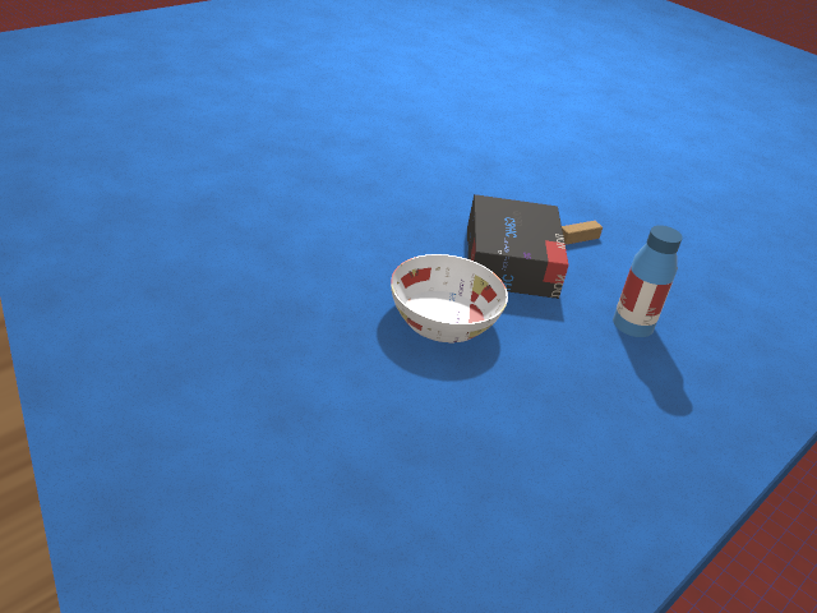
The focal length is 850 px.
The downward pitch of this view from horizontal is 36°.
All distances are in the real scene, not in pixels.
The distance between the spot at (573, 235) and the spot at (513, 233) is 109 mm.
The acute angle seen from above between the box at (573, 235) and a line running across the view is 28°.
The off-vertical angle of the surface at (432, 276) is 29°.
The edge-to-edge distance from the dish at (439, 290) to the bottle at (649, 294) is 120 mm.
